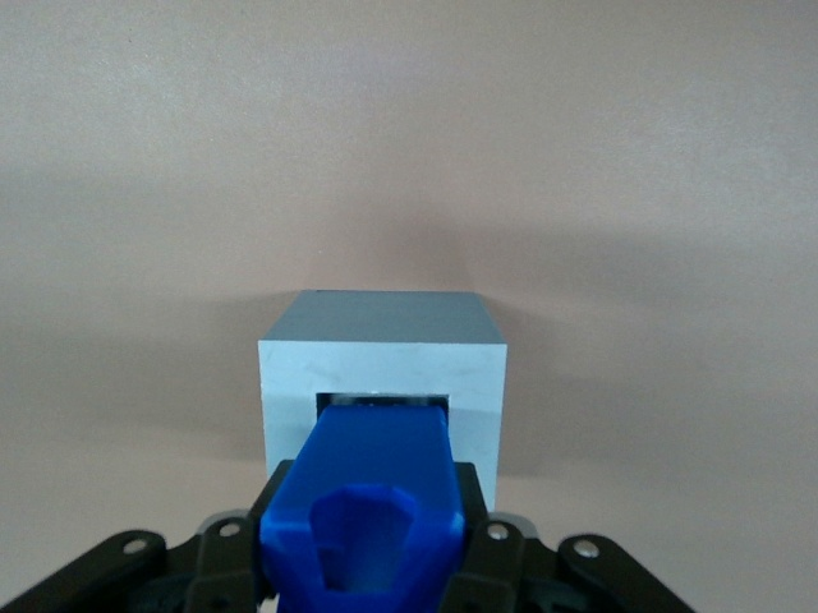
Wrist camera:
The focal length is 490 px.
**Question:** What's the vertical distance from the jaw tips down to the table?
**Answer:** 4.5 inches

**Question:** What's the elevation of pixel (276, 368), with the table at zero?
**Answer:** 3.2 inches

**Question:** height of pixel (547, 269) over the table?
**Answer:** 0.0 inches

